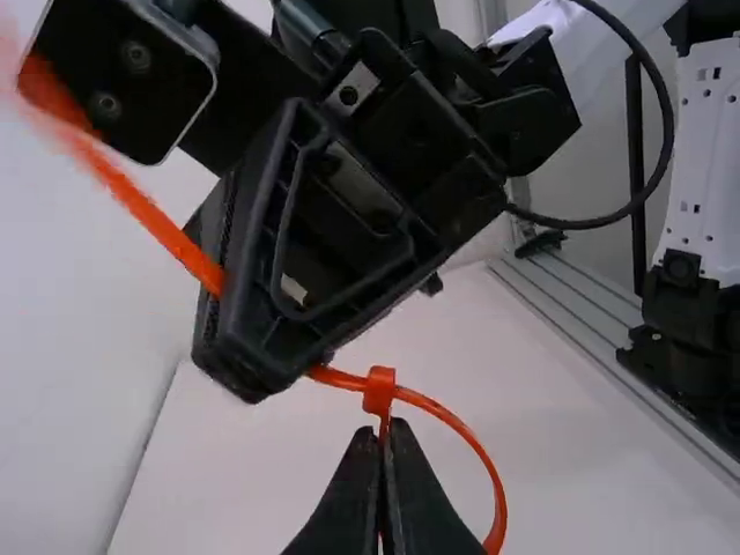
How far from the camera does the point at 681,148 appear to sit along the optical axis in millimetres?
377

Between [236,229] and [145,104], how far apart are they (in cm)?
6.8

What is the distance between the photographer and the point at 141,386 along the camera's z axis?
2.584ft

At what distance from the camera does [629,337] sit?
57.8 cm

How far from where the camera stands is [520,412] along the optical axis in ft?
1.86

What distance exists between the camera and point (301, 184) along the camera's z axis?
12.4cm

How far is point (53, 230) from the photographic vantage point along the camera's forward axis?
700mm

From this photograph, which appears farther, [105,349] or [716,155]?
[105,349]

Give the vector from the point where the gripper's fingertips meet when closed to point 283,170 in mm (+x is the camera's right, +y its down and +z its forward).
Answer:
(-24, -62, 15)

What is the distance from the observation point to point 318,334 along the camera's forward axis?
0.10 meters

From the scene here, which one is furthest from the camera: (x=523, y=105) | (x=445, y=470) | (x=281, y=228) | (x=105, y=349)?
(x=105, y=349)

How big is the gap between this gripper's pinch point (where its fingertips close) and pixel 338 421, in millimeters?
577

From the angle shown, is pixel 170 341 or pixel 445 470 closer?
pixel 445 470

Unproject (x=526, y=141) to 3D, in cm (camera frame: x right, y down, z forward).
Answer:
(7.3, -7.0, 22.5)

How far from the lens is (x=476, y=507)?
0.47m

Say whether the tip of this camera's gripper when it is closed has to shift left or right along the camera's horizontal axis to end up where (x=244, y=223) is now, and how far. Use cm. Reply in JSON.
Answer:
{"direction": "left", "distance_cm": 3.0}

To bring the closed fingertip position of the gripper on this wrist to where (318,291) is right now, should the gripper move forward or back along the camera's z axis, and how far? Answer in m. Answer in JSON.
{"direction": "forward", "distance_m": 0.041}

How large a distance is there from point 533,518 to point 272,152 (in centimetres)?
46.0

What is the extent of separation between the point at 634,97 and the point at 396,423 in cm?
66.8

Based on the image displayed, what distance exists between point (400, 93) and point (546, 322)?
63.8 centimetres

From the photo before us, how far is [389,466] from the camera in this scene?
0.07 metres

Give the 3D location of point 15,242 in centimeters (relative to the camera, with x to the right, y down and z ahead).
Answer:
(-49.6, -5.4, 60.8)

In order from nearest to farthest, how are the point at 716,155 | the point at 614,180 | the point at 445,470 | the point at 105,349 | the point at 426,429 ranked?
the point at 716,155, the point at 445,470, the point at 426,429, the point at 105,349, the point at 614,180

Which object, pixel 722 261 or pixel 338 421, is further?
pixel 338 421

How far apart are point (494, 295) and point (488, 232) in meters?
0.17

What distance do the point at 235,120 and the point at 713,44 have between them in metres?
0.37

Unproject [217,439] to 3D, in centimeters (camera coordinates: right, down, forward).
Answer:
(-24.5, 23.9, 67.9)
